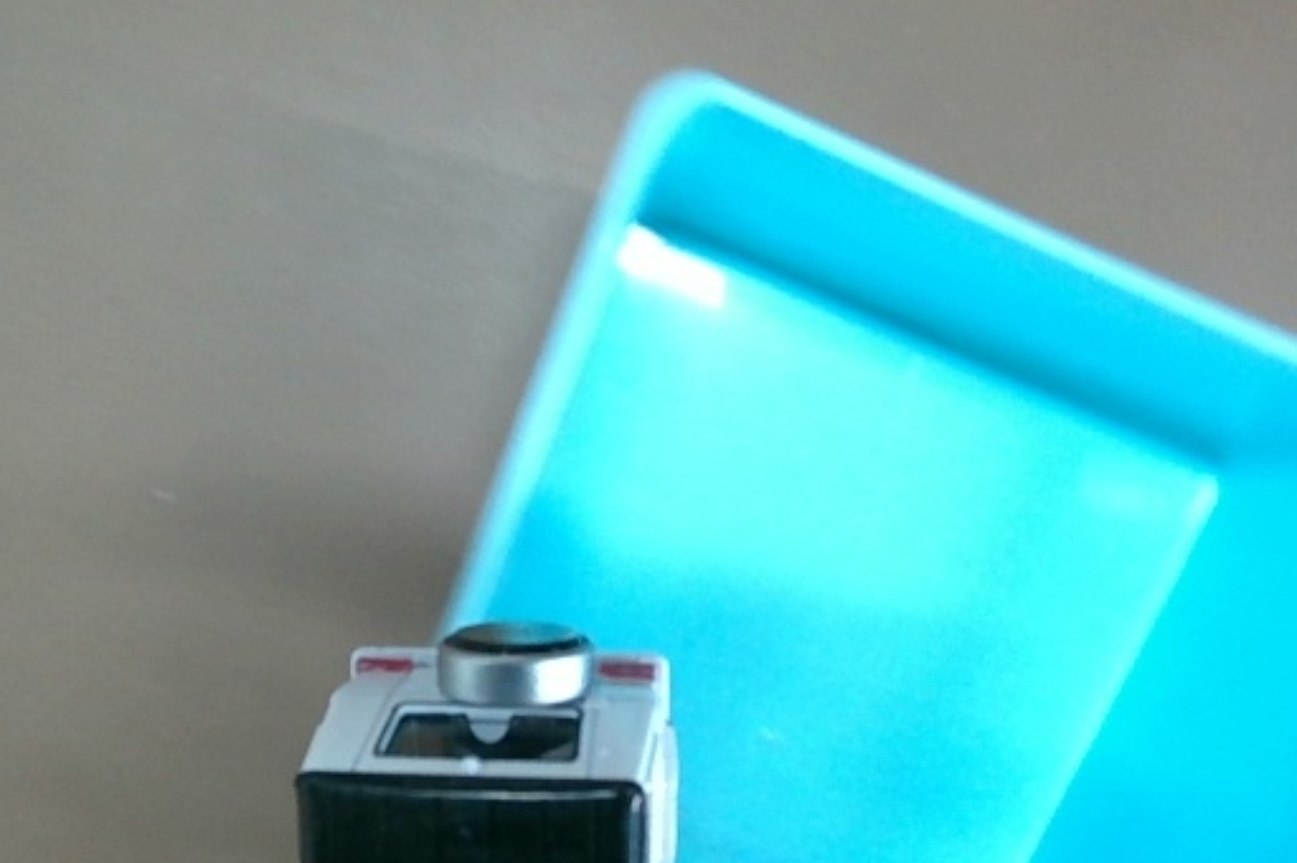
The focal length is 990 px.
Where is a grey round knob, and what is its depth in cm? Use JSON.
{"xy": [491, 663], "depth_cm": 13.7}
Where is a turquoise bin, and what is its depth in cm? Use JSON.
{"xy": [986, 526], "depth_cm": 33.2}
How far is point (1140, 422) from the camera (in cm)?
32.2
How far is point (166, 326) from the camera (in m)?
0.311
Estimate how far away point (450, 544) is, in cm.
32.8
